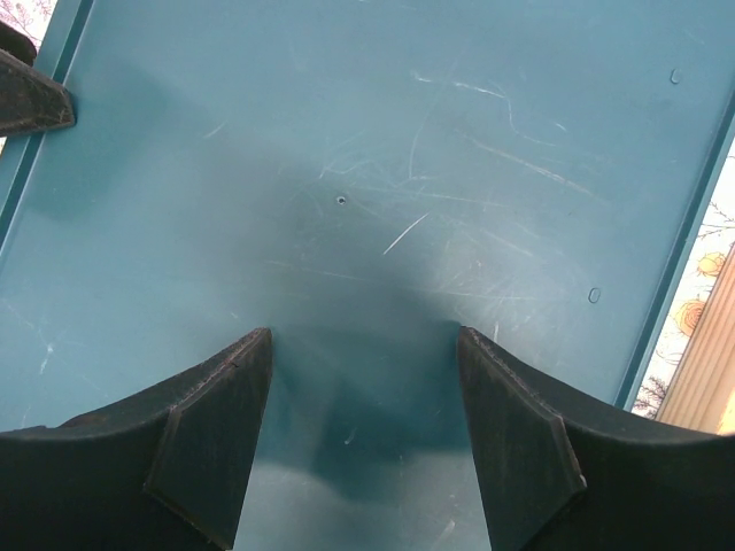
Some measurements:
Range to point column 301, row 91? About 15.5 cm.
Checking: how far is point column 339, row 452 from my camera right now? About 15.3 cm.
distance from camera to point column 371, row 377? About 15.4 cm.
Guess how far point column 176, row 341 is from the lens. About 15.6 cm.
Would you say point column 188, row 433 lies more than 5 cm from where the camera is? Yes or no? Yes.
